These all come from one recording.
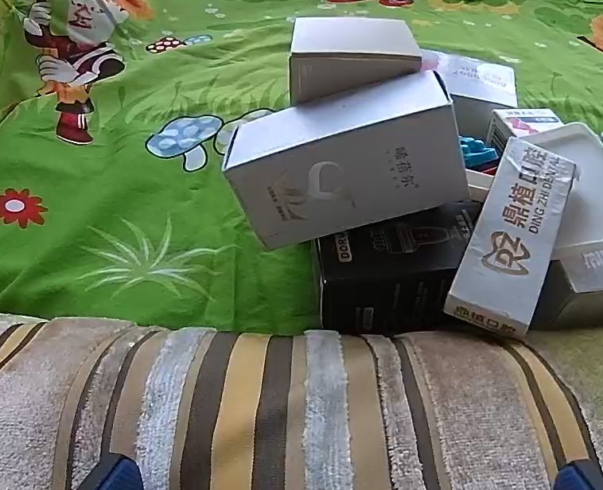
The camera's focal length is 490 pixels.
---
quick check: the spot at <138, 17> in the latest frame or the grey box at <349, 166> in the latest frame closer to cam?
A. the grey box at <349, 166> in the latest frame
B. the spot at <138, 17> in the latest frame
A. the grey box at <349, 166> in the latest frame
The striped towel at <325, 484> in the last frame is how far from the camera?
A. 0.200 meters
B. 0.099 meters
B. 0.099 meters
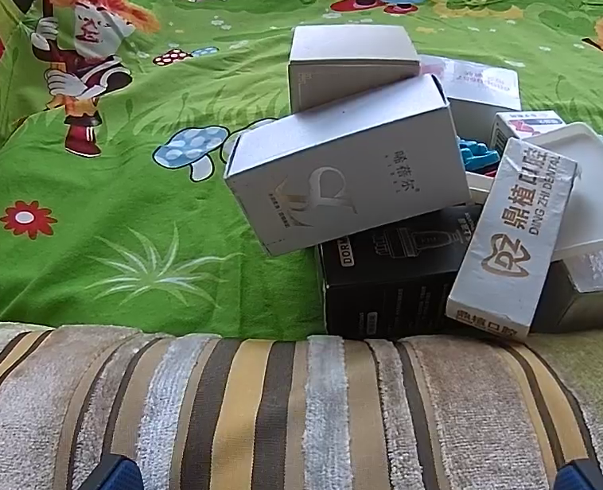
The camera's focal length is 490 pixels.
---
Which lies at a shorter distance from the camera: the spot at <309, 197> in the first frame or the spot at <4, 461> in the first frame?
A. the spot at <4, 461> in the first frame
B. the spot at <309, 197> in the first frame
A. the spot at <4, 461> in the first frame
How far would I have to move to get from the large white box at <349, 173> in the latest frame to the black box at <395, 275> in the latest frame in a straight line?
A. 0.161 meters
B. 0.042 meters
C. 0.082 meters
B. 0.042 meters
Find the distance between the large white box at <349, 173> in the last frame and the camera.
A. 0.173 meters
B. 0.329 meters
A. 0.173 meters
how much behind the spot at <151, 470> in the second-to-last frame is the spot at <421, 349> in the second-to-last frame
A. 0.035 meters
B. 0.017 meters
A. 0.035 meters
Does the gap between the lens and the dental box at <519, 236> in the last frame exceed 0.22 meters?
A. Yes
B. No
B. No
